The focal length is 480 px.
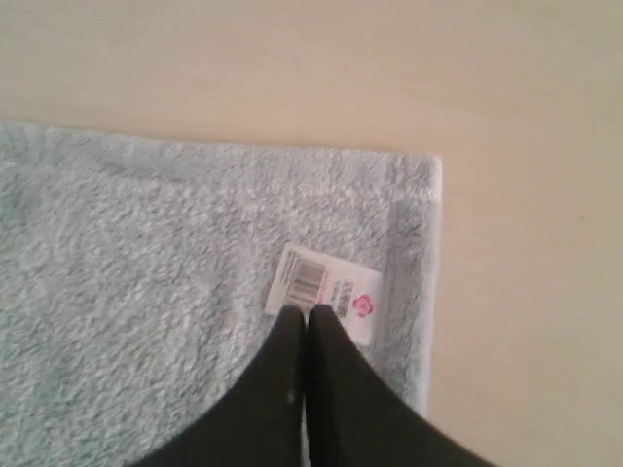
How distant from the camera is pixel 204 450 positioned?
6.1 cm

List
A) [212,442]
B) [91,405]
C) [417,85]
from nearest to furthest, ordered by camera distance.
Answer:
[212,442] → [91,405] → [417,85]

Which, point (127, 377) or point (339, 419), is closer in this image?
point (339, 419)

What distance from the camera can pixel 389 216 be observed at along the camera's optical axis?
0.694 ft

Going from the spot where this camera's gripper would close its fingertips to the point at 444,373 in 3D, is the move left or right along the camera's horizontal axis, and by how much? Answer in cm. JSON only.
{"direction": "right", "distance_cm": 5.5}

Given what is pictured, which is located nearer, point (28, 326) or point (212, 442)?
point (212, 442)

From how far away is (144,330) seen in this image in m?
0.197

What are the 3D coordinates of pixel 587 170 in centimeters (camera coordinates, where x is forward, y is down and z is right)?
(22.1, -2.0, 12.6)

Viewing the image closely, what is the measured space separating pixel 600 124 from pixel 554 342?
105mm

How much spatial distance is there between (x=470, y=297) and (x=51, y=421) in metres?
0.175

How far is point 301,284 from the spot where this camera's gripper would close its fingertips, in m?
0.083

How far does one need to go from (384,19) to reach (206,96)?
95mm

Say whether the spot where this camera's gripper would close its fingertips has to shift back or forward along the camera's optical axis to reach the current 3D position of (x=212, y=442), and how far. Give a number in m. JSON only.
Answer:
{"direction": "back", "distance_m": 0.056}

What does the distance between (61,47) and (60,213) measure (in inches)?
3.23

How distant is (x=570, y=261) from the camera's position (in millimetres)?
211

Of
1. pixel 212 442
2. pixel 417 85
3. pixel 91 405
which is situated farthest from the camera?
pixel 417 85

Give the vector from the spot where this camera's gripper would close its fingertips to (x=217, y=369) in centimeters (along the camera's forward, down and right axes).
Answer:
(7.4, 3.0, -3.7)

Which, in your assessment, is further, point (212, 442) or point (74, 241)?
point (74, 241)

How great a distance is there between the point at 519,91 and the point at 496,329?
11.2cm

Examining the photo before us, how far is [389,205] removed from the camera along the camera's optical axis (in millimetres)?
213

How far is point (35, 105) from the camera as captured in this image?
22.0 cm

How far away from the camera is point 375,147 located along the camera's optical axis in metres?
0.220

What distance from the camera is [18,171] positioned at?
0.695 ft

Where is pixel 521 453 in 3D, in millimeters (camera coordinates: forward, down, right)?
(192, 95, 84)

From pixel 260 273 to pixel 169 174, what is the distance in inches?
2.37

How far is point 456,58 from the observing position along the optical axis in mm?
233

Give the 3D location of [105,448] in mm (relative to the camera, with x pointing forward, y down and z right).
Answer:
(186, 89, -79)
